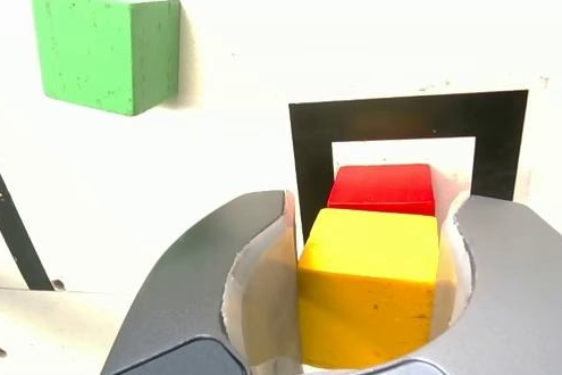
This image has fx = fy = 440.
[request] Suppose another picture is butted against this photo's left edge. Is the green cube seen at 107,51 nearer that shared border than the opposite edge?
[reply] Yes.
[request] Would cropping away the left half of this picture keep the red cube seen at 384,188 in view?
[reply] Yes.
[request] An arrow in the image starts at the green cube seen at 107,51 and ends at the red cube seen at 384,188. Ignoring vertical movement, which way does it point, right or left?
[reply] Right.
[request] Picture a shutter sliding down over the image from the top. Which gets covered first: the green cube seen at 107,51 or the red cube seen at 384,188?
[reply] The green cube.
